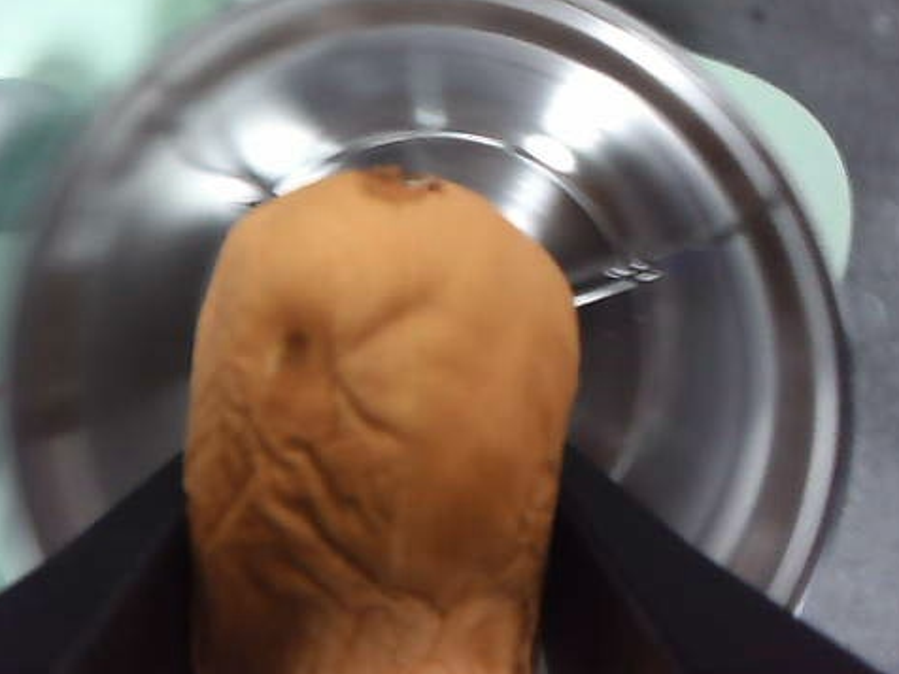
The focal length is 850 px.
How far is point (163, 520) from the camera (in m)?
0.093
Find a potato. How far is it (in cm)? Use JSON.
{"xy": [382, 421], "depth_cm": 7.8}
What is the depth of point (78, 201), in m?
0.163
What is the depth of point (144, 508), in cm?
9.5
